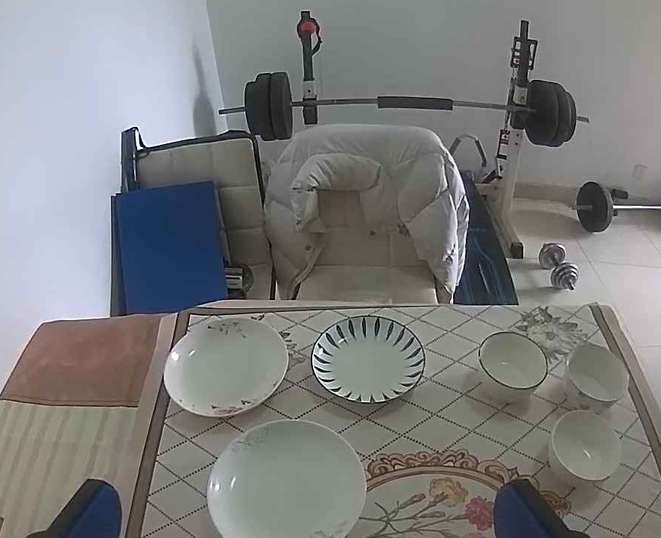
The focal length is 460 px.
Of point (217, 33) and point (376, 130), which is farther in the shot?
point (217, 33)

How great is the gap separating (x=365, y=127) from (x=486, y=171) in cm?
138.8

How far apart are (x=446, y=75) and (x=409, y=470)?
2107mm

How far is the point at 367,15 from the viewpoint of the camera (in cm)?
200.5

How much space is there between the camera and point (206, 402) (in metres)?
0.677

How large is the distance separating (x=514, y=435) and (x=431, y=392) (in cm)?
14.8

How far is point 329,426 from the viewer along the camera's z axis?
63.7 centimetres

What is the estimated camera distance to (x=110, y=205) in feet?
3.880

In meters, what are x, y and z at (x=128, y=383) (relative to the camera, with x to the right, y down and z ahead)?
(-0.347, 0.188, 0.712)

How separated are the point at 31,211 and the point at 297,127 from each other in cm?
143.4

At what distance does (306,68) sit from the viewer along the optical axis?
1.901m

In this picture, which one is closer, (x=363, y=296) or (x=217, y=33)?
(x=363, y=296)

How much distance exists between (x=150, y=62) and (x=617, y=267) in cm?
230.6

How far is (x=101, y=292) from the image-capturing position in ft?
3.688

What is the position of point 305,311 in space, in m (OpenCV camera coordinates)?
(-0.045, 0.077, 0.831)

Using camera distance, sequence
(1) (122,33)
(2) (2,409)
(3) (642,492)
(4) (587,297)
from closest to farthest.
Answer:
(3) (642,492) → (2) (2,409) → (1) (122,33) → (4) (587,297)

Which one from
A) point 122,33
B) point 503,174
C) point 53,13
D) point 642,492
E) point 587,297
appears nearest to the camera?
point 642,492

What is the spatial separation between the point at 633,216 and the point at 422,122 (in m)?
1.534

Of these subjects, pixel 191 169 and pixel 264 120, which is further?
pixel 264 120

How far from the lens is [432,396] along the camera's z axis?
67.0 cm

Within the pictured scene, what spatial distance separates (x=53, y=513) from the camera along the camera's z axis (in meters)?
0.517

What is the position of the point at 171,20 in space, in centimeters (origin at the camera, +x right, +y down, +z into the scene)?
(-60.2, -102.1, 156.2)

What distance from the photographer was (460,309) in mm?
819
